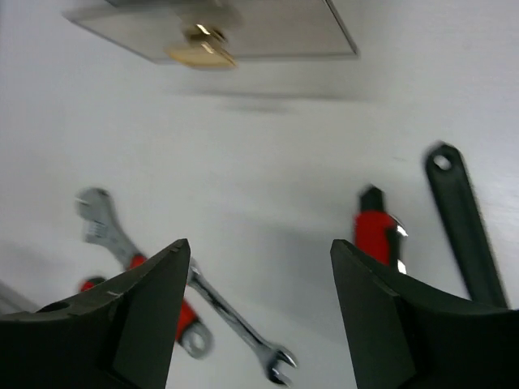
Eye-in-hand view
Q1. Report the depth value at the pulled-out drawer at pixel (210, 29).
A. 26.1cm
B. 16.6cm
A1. B

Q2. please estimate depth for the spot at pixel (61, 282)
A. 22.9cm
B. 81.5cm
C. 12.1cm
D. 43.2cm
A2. D

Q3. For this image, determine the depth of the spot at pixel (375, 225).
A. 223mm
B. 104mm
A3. A

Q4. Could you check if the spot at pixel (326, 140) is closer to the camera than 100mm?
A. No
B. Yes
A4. A

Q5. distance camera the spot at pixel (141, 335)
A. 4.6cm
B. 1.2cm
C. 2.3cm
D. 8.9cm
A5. D

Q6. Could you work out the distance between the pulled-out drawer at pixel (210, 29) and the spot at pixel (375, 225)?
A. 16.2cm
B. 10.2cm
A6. A

